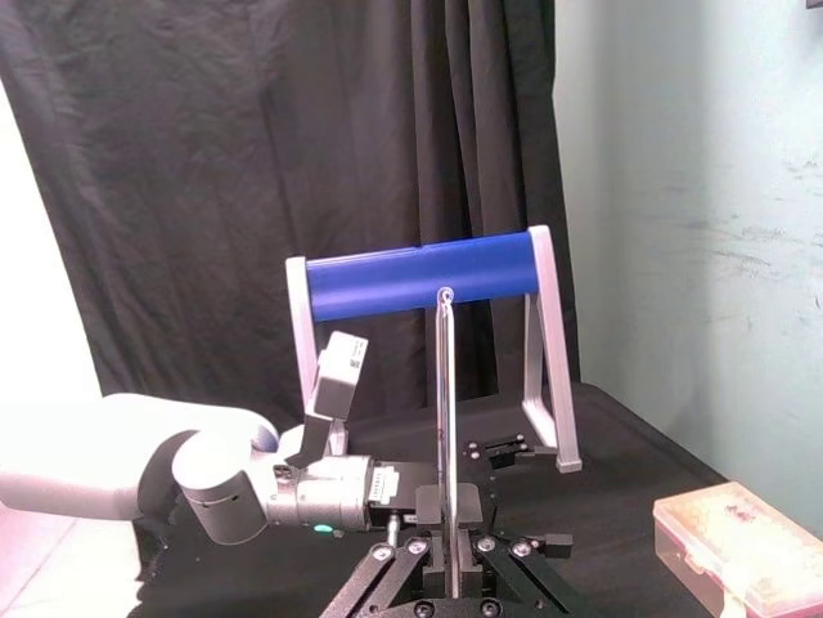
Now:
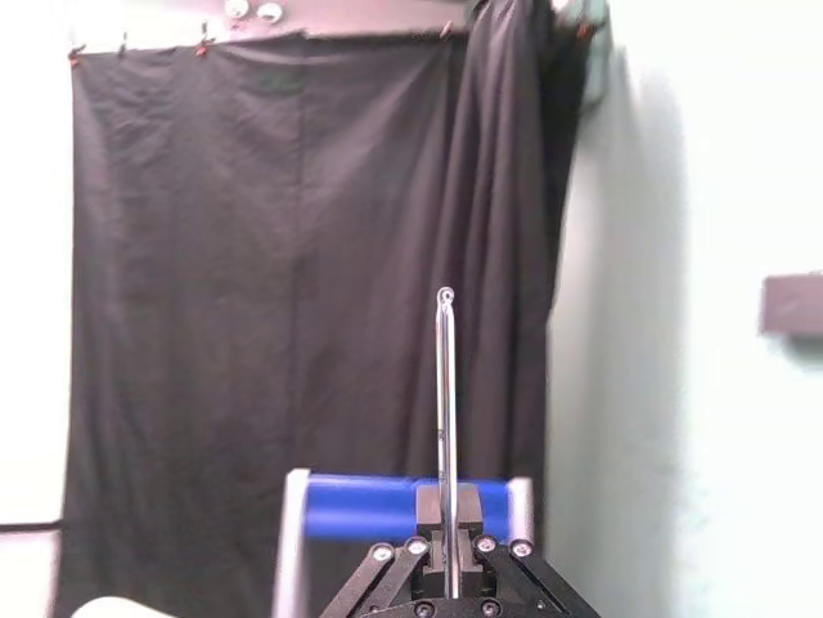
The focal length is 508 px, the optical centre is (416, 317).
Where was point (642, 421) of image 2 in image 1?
[667, 182]
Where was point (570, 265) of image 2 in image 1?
[568, 38]
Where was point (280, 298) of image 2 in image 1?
[257, 139]
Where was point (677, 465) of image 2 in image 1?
[710, 214]
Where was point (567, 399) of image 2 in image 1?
[583, 192]
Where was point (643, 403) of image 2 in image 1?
[667, 161]
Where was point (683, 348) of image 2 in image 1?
[709, 77]
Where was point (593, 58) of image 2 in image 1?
out of view
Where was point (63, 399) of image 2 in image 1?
[71, 295]
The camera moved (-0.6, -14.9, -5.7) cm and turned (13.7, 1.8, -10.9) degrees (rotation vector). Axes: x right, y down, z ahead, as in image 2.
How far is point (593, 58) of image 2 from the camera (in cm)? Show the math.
Match in image 1: out of view, so can't triangulate
Depth by eye ≈ 124.7 cm
